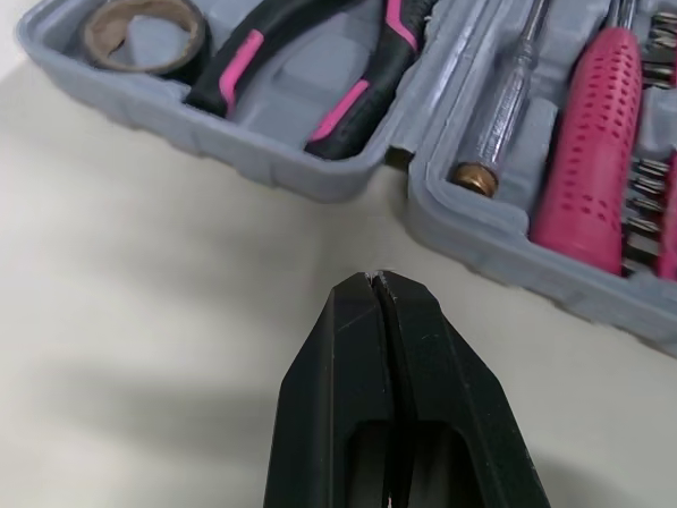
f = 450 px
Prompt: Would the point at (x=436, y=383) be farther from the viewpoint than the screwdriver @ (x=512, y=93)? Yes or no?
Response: no

